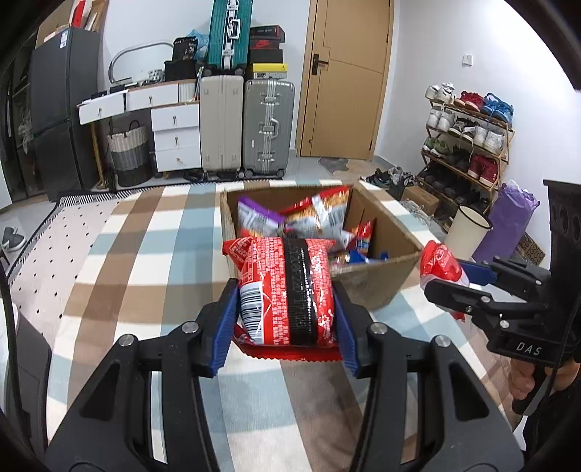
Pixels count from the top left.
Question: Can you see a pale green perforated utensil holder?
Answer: No.

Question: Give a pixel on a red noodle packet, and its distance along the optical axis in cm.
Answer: <287, 291>, 10.6cm

